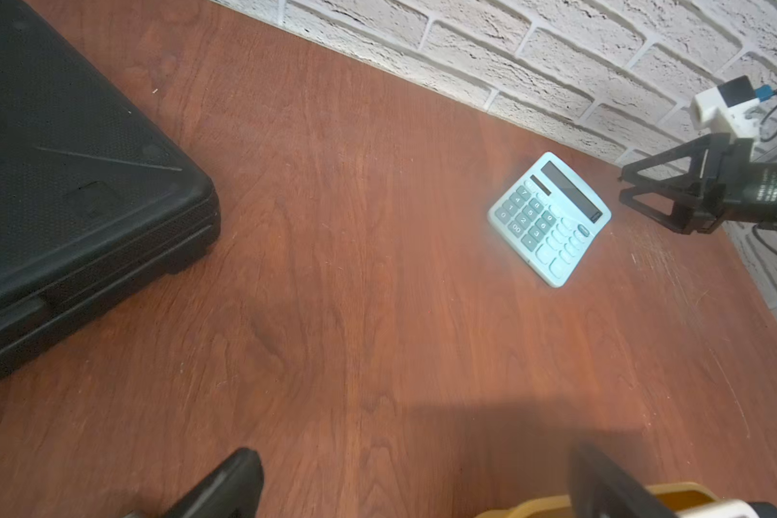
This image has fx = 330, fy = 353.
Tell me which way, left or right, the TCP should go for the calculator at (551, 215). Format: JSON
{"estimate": "right"}
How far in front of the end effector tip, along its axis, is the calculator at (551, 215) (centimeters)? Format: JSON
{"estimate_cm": 33.2}
